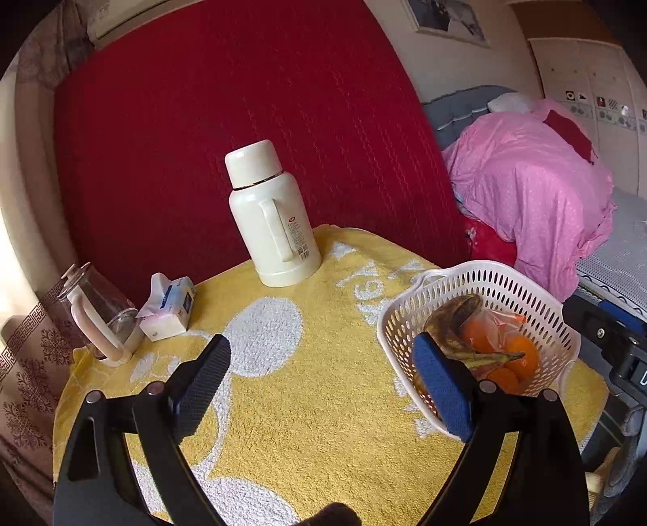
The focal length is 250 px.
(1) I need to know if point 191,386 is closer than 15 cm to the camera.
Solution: Yes
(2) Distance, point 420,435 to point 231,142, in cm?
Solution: 98.8 cm
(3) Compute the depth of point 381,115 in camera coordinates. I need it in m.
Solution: 0.919 m
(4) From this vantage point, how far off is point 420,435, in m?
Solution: 0.169 m
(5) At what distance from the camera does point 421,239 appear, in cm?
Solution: 105.6 cm
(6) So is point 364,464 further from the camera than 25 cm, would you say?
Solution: No
